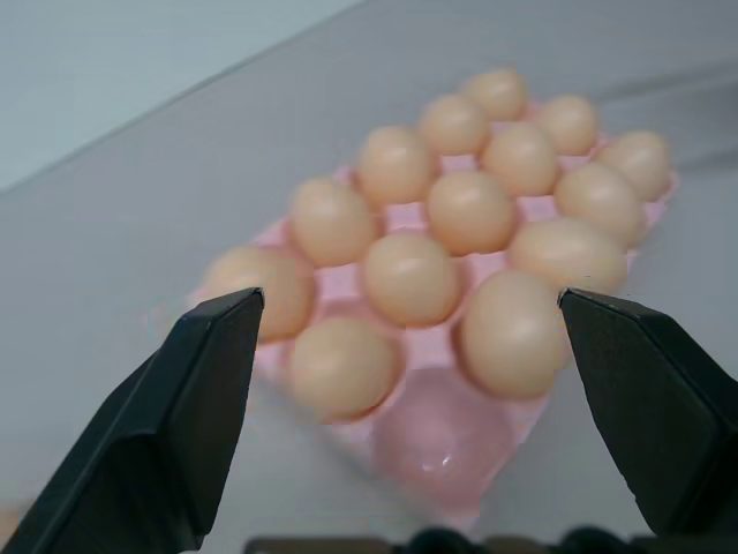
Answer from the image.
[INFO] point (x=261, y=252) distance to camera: 18.0 centimetres
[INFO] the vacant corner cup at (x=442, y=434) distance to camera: 15.7 centimetres
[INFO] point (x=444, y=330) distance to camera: 17.2 centimetres
